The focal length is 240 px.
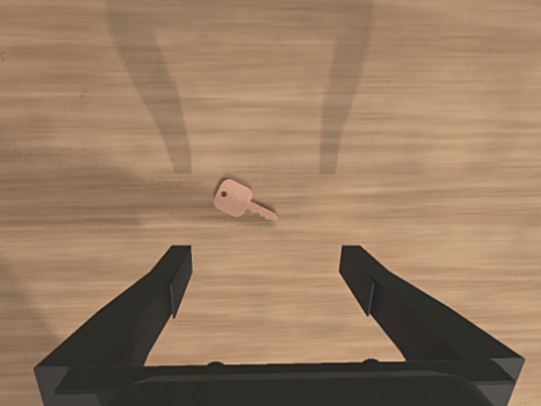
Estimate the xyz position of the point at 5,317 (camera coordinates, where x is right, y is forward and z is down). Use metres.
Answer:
(-0.193, 0.165, 0.083)

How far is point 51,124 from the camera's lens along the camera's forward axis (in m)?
0.13

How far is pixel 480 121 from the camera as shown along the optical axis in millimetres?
160

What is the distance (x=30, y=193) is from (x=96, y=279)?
0.07 meters

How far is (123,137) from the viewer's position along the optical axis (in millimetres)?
140

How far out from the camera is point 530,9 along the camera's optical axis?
144 millimetres

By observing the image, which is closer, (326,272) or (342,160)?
(342,160)

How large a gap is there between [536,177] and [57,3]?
31.9 cm

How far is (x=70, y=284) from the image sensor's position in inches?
6.42

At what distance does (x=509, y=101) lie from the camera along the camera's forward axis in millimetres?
159

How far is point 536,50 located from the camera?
0.15 metres

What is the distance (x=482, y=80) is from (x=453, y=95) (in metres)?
0.02

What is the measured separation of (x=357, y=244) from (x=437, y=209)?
0.06m

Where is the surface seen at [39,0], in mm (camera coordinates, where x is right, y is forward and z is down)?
(-127, 116, -111)

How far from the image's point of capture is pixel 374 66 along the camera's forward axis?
0.14m

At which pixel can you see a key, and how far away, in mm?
[239, 200], 156 mm
